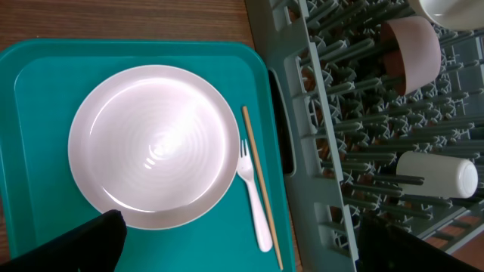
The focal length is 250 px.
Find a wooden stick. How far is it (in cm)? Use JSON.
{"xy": [244, 108], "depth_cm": 33.8}
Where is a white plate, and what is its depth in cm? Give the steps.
Location: (155, 140)
Edges: (68, 146), (239, 146)
Apparent size = 239 - 68 = 171 px
Actual size ≈ 18.5 cm
Depth = focal length × actual size / apparent size = 250 × 18.5 / 171 = 27.0 cm
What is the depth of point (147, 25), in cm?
30.2
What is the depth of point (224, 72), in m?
0.334
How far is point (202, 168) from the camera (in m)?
0.310
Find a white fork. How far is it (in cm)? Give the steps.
Location: (244, 166)
Edges: (240, 151), (266, 252)
Apparent size = √((266 - 240)² + (252 - 151)²) = 104 px
Actual size ≈ 14.4 cm
Depth = focal length × actual size / apparent size = 250 × 14.4 / 104 = 34.6 cm
